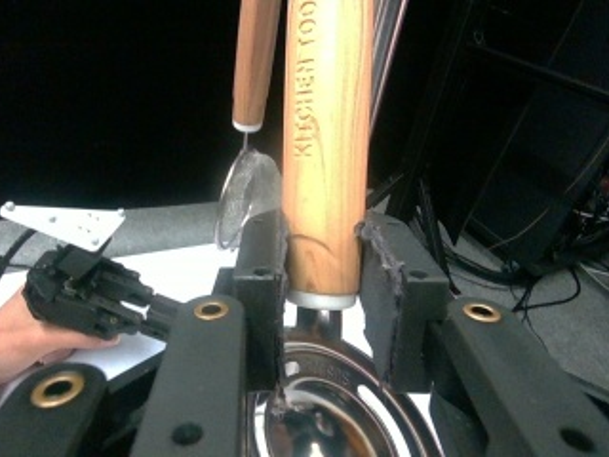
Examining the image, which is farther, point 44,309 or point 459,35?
point 459,35

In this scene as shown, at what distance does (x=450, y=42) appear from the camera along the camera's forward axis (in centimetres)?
126.8

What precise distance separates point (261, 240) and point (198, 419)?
46mm

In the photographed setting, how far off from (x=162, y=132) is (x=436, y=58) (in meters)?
0.885

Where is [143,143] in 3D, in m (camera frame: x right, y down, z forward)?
(-0.490, -0.258, 1.232)

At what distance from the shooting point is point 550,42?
3.778ft

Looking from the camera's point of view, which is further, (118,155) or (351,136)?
(118,155)

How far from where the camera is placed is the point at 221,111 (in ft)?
4.191

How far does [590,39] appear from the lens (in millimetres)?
1239

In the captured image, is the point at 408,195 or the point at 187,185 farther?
the point at 408,195

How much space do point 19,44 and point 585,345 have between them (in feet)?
6.188

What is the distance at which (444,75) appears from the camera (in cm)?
131.5

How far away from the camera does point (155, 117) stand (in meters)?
1.191

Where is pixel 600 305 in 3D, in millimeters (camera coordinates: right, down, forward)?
(1121, 292, 1627)

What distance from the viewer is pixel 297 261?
10.5 cm

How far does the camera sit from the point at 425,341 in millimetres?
78

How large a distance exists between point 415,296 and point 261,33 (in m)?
0.150
